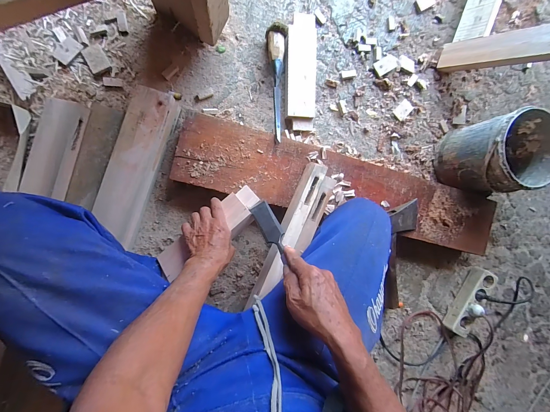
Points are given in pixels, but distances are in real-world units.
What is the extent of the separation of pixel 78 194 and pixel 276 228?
1.307 ft

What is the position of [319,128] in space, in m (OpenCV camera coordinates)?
(0.116, -0.202, 0.669)

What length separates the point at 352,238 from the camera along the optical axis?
1.564 ft

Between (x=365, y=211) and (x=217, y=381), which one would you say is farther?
(x=365, y=211)

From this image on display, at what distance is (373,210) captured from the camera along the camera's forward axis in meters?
0.510

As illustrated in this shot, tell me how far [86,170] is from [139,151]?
112mm

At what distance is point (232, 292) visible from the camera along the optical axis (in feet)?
2.095

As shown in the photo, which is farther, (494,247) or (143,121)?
(494,247)

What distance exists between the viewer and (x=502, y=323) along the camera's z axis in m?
0.798

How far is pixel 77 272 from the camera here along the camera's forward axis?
315mm

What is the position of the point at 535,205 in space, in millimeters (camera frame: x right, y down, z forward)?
(798, -2, 787)

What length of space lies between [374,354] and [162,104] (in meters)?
0.834

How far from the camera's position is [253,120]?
0.630 m

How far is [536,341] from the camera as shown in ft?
2.736

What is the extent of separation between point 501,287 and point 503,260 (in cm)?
8.5

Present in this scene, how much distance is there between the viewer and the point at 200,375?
33.7 centimetres

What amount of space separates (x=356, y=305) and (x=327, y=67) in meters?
0.572

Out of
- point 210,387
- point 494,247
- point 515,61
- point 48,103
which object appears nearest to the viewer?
point 210,387

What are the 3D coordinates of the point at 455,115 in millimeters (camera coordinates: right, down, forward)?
(514, -259, 733)

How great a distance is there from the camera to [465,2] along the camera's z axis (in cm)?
70.8

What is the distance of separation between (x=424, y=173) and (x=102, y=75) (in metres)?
0.818

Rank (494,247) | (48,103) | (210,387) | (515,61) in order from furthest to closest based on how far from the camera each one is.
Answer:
(494,247), (515,61), (48,103), (210,387)
